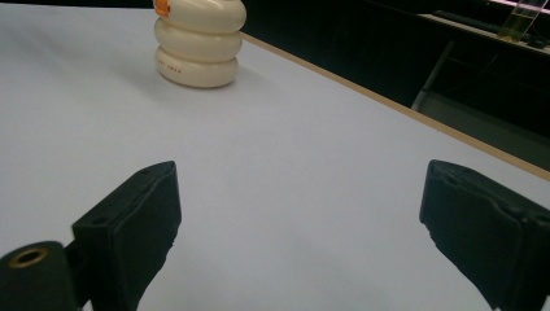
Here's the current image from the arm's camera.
The cup at (x=197, y=42) appears at a camera distance of 30 centimetres.
Between the spot at (x=391, y=84) and the spot at (x=409, y=202), the object deeper in the scene is the spot at (x=391, y=84).
The camera depth at the spot at (x=449, y=17) is 121 centimetres.
The camera sees the spot at (x=162, y=131) at a depth of 26 centimetres.
The spot at (x=114, y=285) and the cup at (x=197, y=42) sit about 29 centimetres from each other.
Measured point to point, the spot at (x=66, y=26) and the spot at (x=409, y=202) are 51 centimetres apart.
